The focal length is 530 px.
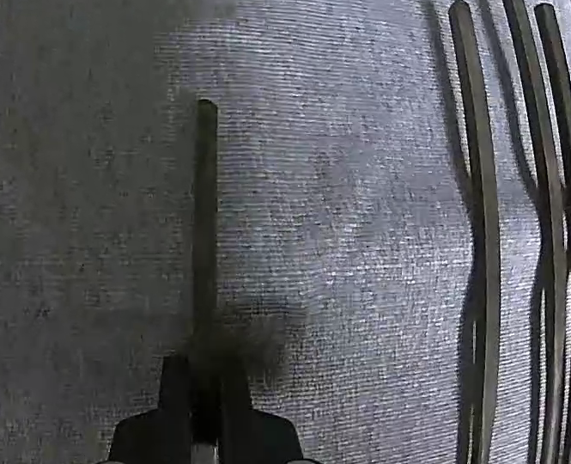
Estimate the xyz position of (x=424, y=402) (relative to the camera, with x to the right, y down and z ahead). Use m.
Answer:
(0.041, 0.048, 0.142)

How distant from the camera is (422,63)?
0.495ft

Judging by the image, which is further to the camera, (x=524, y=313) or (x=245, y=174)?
(x=524, y=313)

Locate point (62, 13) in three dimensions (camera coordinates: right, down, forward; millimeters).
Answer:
(-55, -57, 119)

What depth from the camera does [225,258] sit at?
127 mm

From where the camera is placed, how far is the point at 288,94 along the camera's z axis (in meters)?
0.14

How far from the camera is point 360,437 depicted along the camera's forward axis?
0.444ft

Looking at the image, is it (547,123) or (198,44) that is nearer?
(198,44)

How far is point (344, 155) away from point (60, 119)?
0.07 meters

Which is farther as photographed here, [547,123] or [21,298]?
[547,123]

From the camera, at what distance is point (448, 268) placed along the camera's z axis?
0.15 meters

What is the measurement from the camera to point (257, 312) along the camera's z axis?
0.422 feet

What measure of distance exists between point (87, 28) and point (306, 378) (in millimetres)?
106

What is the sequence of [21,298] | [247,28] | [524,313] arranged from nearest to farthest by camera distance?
[21,298] < [247,28] < [524,313]

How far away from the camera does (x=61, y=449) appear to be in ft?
0.36

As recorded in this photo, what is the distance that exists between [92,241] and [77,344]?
0.082 feet

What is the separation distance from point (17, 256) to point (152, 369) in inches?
1.65

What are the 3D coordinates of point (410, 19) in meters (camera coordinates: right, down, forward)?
(0.041, -0.065, 0.151)

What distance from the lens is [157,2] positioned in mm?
127

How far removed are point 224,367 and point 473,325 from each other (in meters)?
0.08

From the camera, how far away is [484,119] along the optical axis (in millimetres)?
156

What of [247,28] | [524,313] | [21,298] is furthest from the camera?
[524,313]

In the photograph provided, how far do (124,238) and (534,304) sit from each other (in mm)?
127
